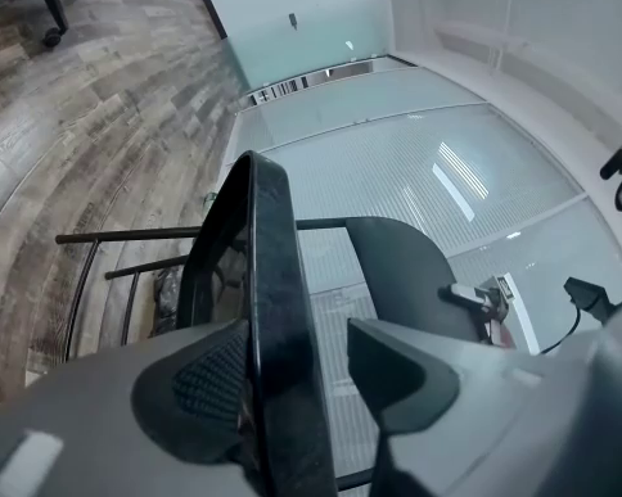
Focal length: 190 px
From the camera, how far is point x=442, y=108? In m, please.
The depth is 1.159 m.
Tell me the distance from the viewpoint to point x=447, y=113. In m, please.
It's roughly 1.114 m from the lens.
How much distance separates the camera from point x=163, y=122? In m, please.
Roughly 0.792 m.
Measure point x=125, y=170 to point x=163, y=122, straight line. In m, please.
It comes to 0.459 m.
Tell me whether point x=125, y=170 is closer to the camera than point x=261, y=120. Return a boolean.
True
Taking 0.7 m as the threshold, is point x=213, y=85 beyond it from the camera? Return a boolean.
True
From point x=447, y=113, how far is point x=144, y=213? In m, please.
The distance is about 2.036 m.
